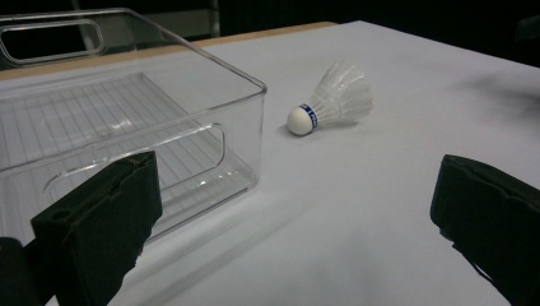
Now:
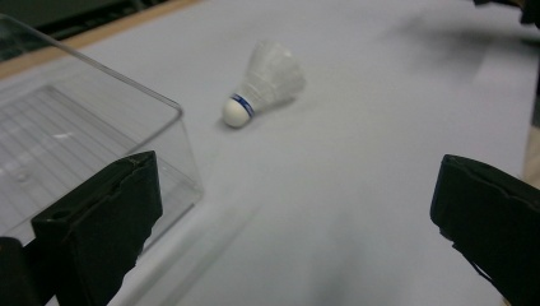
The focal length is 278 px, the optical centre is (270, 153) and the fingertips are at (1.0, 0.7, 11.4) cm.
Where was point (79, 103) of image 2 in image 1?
[163, 90]
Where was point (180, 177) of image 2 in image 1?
[238, 164]
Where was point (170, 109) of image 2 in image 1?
[255, 86]
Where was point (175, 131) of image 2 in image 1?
[252, 105]
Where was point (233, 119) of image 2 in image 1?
[297, 126]
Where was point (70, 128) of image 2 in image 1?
[149, 105]
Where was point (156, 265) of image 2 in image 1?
[196, 236]
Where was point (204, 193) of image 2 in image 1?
[258, 181]
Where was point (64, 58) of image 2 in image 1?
[169, 54]
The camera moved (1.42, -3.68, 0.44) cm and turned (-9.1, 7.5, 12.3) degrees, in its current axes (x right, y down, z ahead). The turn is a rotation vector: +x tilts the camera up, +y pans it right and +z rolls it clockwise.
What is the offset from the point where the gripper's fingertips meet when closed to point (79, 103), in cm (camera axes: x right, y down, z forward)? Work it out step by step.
In image 1: (163, 90)
Lens distortion: small
Corrected for the turn = (163, 90) rotated by (9.1, -7.5, -12.3) degrees = (95, 68)
Parallax in y = 68 − 103 = -35 px
Pixels from centre = 68 − 153 = -85 px
Depth = (focal length × move down − pixels from centre × move ahead) / parallax = (278 × (-3.68) − (-85) × 0.44) / (-35) = (-1023.04 − (-37.4)) / (-35) = -985.64 / (-35) = 28.2 cm
Right of the camera ≈ -19.6 cm
Down from the camera ≈ -5.1 cm
From the fingertips = (right, down, depth) − fingertips = (-19.6, -5.1, 28.2) − (1.0, 0.7, 11.4) = (-20.6, -5.8, 16.8) cm
Would the fingertips close on that exact spot? no
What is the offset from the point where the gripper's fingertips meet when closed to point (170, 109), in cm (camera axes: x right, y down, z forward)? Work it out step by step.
In image 1: (255, 86)
Lens distortion: small
Corrected for the turn = (255, 86) rotated by (9.1, -7.5, -12.3) degrees = (196, 45)
Parallax in y = 45 − 109 = -64 px
Pixels from centre = 45 − 153 = -108 px
Depth = (focal length × move down − pixels from centre × move ahead) / parallax = (278 × (-3.68) − (-108) × 0.44) / (-64) = (-1023.04 − (-47.52)) / (-64) = -975.52 / (-64) = 15.2 cm
Right of the camera = (x − centre x) × depth / focal length = (170 − 270) × 15.2 / 278 = -5.5 cm
Down from the camera = (y − centre y) × depth / focal length = (109 − 153) × 15.2 / 278 = -2.4 cm
From the fingertips = (right, down, depth) − fingertips = (-5.5, -2.4, 15.2) − (1.0, 0.7, 11.4) = (-6.5, -3.1, 3.8) cm
Would the fingertips close on that exact spot? no
